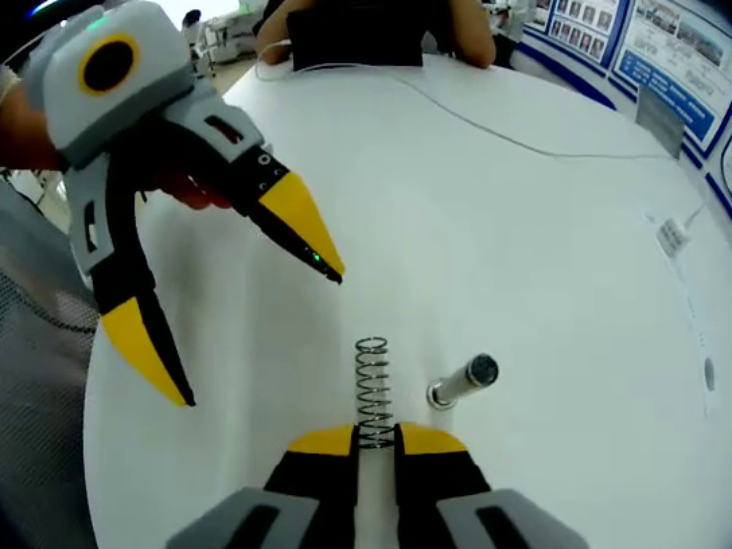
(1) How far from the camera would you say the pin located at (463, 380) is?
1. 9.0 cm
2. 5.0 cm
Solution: 1
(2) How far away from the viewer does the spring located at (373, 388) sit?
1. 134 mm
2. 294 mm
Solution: 1
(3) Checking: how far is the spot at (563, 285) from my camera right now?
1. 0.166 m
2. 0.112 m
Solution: 1
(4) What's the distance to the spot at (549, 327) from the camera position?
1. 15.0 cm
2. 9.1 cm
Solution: 1
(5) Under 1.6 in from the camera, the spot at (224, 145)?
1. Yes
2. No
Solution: 2
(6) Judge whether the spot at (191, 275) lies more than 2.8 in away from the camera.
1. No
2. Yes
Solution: 2
